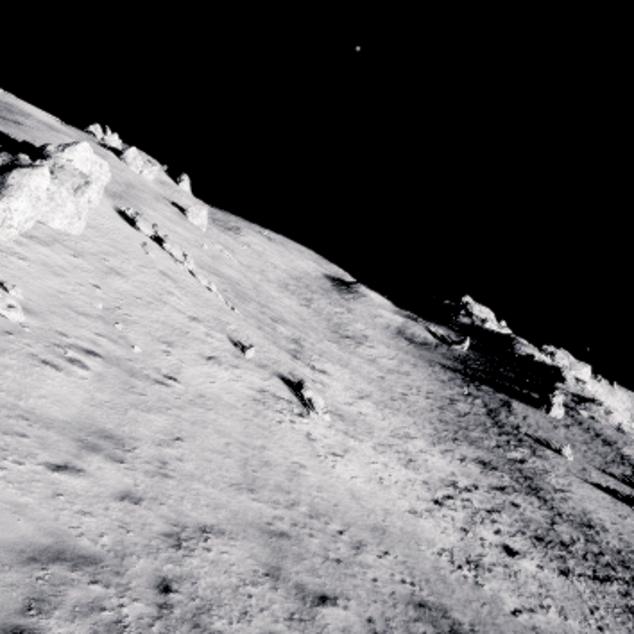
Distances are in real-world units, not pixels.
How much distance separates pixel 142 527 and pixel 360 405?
2618cm

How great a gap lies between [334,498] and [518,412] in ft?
189

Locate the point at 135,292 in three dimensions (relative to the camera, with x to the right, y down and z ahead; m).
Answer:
(-6.54, -0.96, 21.00)

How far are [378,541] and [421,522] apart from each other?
4837 millimetres

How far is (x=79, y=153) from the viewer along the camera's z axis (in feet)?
72.3

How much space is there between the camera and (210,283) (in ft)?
95.9

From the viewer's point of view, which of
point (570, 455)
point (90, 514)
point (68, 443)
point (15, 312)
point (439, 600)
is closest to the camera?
point (90, 514)

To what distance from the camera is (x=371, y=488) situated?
20443mm

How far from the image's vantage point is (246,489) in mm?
13637

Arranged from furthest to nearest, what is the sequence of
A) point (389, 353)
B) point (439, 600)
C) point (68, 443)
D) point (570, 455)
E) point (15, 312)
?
point (389, 353) > point (570, 455) > point (439, 600) > point (15, 312) > point (68, 443)

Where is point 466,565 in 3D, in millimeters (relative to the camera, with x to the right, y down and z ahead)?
(4707, 7615, 18734)

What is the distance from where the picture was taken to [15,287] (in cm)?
1432

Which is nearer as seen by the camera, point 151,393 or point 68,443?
point 68,443

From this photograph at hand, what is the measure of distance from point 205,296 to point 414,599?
16.8m

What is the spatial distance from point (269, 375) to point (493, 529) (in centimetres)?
1138

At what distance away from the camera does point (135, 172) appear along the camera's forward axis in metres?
73.4

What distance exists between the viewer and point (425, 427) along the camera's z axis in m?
42.4

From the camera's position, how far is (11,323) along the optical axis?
1277 centimetres

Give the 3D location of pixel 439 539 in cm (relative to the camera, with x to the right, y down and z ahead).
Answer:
(406, 717, 1957)

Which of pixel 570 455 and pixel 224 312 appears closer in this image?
pixel 224 312

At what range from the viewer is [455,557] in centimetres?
1878

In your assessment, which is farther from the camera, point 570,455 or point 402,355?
point 402,355

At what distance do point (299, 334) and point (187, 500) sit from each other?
3666cm
